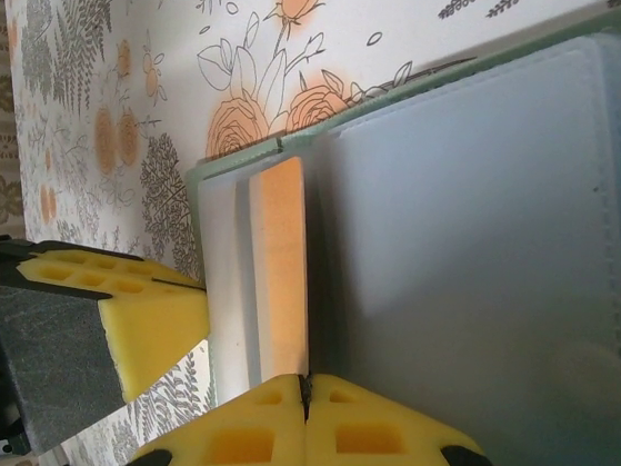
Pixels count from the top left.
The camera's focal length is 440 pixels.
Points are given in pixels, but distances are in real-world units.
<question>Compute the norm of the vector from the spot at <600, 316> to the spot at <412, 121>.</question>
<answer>4.5 cm</answer>
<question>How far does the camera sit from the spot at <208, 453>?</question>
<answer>6.5 cm</answer>
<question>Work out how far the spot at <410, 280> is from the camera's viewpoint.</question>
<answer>8.8 cm</answer>
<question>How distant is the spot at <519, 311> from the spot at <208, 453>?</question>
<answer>5.4 cm</answer>
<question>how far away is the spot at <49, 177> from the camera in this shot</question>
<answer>38.7 cm</answer>
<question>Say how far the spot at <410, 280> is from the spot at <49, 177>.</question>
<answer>39.9 cm</answer>
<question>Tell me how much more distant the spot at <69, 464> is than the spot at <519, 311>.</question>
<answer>38.3 cm</answer>
